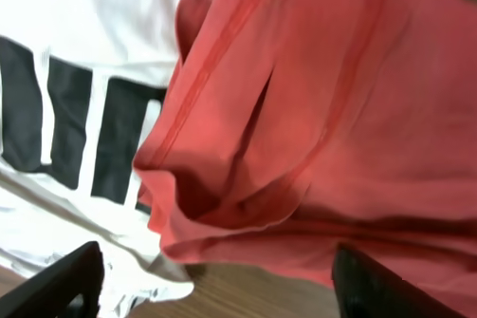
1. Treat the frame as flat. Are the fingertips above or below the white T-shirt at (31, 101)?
In the frame, the fingertips are below the white T-shirt at (31, 101).
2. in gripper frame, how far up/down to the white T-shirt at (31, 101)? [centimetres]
It's 2.3 centimetres up in the gripper's frame.
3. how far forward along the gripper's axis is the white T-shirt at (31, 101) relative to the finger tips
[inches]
Estimated 3.4 inches.
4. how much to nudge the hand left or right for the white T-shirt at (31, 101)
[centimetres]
Best guess: 10.0 centimetres to the left.
